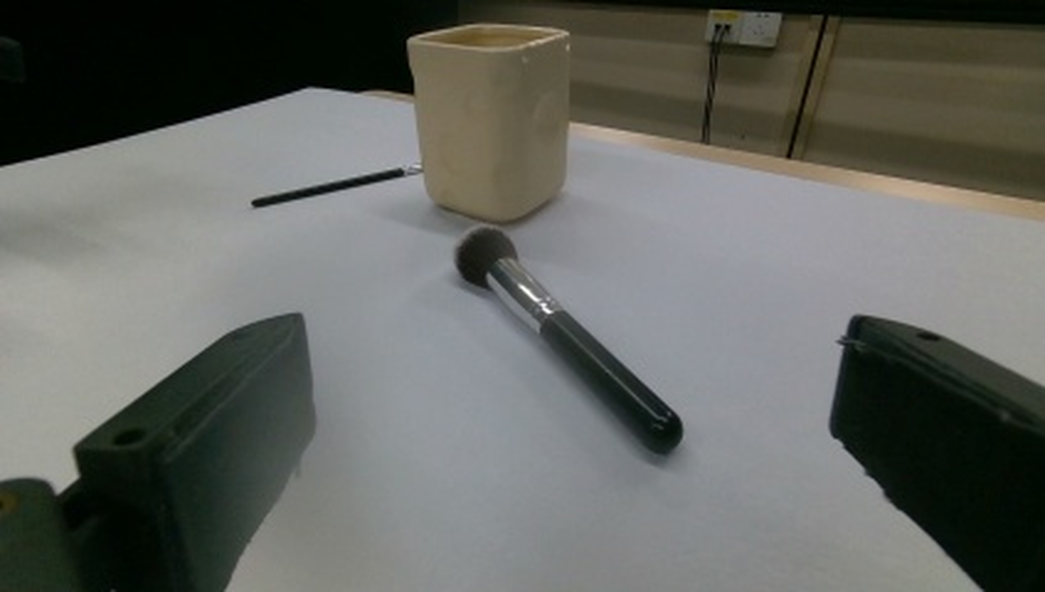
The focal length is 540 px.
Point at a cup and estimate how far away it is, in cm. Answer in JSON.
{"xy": [489, 67], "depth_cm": 29.4}
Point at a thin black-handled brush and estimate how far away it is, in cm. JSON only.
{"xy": [489, 260], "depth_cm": 28.4}
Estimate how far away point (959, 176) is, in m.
1.259
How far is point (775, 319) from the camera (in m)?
0.264
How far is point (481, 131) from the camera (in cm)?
31.7
